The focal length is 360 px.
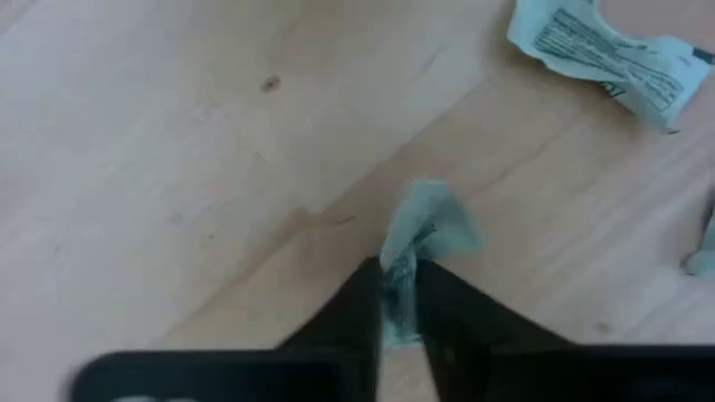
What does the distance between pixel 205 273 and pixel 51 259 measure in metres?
0.043

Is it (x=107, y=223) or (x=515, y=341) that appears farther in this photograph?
(x=107, y=223)

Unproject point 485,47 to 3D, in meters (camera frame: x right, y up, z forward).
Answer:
(0.036, 0.045, 0.103)

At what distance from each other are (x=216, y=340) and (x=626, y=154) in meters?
0.136

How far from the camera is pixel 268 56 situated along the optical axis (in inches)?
3.90

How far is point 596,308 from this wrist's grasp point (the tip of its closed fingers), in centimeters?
6.6

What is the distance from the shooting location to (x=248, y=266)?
10.5 centimetres

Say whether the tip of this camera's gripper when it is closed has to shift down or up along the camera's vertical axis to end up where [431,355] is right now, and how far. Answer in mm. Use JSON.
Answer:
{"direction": "down", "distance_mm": 17}

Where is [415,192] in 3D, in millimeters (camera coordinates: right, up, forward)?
(15, 3, 102)

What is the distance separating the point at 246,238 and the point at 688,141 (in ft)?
0.449

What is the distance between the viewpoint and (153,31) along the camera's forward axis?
0.316 ft

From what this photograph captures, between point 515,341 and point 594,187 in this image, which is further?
point 594,187

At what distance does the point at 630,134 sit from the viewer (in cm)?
10.8

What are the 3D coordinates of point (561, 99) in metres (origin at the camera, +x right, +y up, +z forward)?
(0.059, 0.031, 0.106)

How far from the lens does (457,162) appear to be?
4.17 inches

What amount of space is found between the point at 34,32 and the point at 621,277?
18.3cm

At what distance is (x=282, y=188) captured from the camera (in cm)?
10.3

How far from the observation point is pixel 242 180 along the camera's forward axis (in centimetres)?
10.2

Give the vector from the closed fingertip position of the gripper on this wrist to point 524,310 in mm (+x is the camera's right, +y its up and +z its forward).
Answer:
(41, -14, 3)

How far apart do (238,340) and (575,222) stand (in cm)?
10.8

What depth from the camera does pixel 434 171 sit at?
0.347ft

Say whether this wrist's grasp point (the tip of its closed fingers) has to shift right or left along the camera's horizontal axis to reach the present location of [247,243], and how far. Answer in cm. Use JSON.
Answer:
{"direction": "left", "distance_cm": 4.3}

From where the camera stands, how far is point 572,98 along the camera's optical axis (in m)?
0.106

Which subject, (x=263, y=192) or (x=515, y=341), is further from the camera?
(x=263, y=192)
